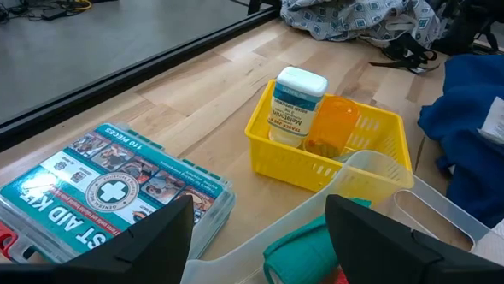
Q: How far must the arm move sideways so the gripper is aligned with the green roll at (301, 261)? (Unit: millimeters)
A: 36 mm to the right.
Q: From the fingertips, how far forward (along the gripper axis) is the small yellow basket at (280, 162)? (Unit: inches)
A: 5.8 in.
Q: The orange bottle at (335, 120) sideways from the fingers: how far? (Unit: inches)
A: 3.7 in to the right.
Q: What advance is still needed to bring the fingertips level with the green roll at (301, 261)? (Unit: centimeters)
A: 6.4 cm.
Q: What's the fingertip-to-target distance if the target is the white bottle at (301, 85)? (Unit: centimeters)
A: 18.3 cm.
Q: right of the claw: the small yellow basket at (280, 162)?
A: Yes.
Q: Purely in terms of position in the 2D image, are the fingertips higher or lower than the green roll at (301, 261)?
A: Higher.
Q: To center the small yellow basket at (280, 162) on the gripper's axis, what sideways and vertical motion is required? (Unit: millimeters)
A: 31 mm to the right; 39 mm down.
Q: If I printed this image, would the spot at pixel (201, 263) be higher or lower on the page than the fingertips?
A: Lower.
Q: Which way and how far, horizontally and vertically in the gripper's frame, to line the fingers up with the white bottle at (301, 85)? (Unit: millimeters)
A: 51 mm to the right; 29 mm up.
